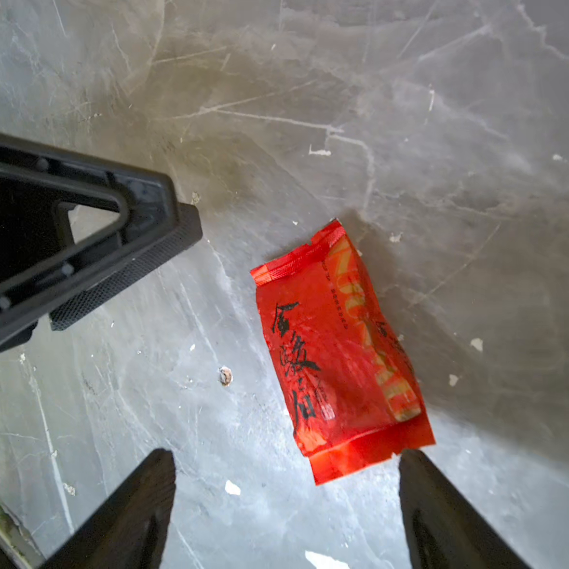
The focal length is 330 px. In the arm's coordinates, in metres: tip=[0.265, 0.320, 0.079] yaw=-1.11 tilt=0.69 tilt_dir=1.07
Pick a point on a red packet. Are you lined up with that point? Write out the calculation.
Red packet: pixel (349, 386)
Going straight down, the gripper lands at: (328, 421)
Gap right in the picture: about 0.009 m
Gap up in the picture: about 0.013 m
Picture right, in the arm's axes = (cos(yaw), sin(yaw)) = (cos(-1.11), sin(-1.11)) = (0.445, -0.896)
Picture up, in the arm's axes = (-sin(yaw), cos(yaw)) = (0.896, 0.445)
Move = gap right * picture right + gap up * picture up = 0.009 * (0.445, -0.896) + 0.013 * (0.896, 0.445) = (0.016, -0.002) m
New position = tip + move = (0.265, 0.320) + (0.016, -0.002) = (0.281, 0.318) m
Length of the move = sqrt(0.016^2 + (-0.002)^2) = 0.016 m
Lined up (within 0.02 m)? 0.016 < 0.02, so yes
